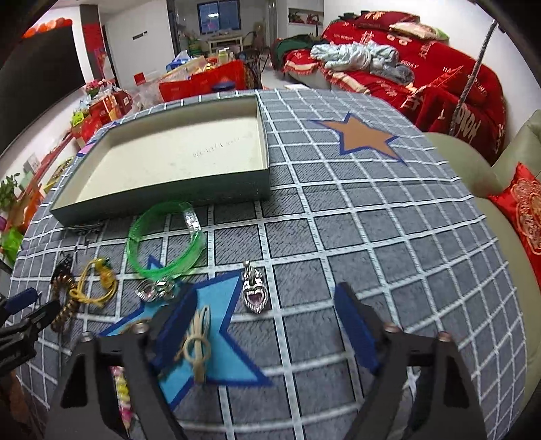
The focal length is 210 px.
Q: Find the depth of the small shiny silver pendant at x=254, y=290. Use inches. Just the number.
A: 5.5
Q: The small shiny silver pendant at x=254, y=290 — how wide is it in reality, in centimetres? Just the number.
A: 1.6
